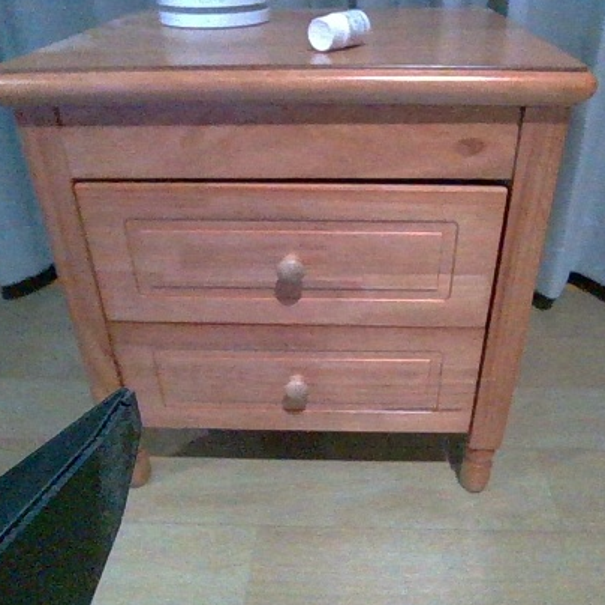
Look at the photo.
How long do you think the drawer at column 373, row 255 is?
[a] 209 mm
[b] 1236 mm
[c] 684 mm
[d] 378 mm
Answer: d
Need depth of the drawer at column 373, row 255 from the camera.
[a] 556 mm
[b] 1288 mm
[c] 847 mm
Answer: a
